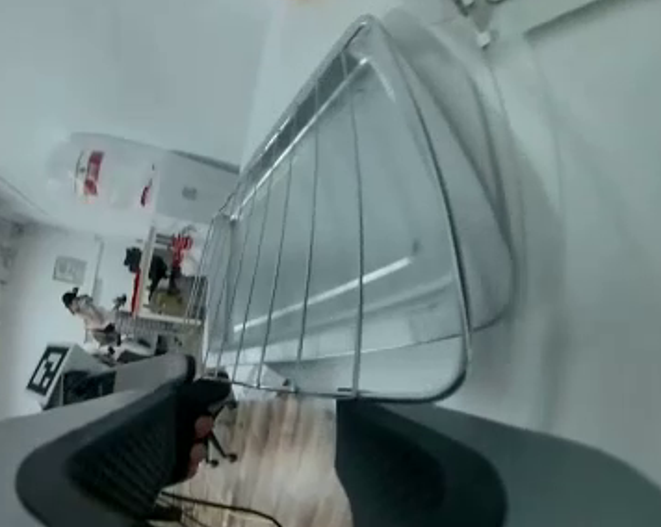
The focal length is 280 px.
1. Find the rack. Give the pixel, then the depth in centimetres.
(348, 234), 18.0cm
